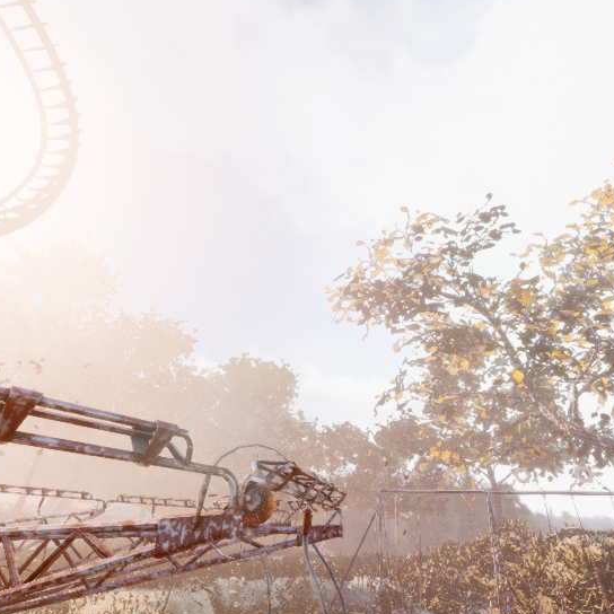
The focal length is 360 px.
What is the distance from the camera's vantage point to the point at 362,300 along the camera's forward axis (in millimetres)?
31452

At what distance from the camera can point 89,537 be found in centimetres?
212

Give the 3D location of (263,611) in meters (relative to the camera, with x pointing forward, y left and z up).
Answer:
(18.54, 2.12, -15.05)

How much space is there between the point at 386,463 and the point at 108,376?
4448cm

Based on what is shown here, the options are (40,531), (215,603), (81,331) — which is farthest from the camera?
(81,331)

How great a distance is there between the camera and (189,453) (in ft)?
5.28

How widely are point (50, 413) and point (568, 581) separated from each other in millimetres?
26976

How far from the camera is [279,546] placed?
11.3 ft

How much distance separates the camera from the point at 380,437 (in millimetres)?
55993

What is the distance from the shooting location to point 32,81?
59.8 ft

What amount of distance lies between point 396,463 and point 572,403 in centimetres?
3543

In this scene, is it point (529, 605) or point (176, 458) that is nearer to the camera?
point (176, 458)

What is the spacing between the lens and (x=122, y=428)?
161 centimetres

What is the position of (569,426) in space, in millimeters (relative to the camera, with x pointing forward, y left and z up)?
(25963, -18887, -8527)

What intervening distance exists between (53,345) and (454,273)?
59157 millimetres

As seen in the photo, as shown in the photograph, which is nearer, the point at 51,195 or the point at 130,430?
the point at 130,430

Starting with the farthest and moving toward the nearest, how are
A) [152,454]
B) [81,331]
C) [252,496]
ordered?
[81,331] → [252,496] → [152,454]

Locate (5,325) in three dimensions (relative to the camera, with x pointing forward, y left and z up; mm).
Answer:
(52354, 42935, -2589)

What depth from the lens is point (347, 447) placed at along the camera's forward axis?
6647 cm

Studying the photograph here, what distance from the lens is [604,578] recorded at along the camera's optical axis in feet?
61.6

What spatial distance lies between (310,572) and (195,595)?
1952cm

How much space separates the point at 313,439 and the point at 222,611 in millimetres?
43219

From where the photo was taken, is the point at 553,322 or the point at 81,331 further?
the point at 81,331
